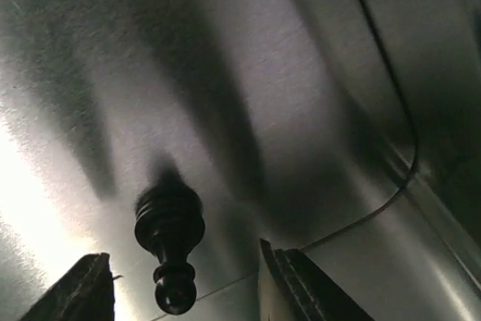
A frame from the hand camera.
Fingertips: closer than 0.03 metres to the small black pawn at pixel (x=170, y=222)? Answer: Yes.
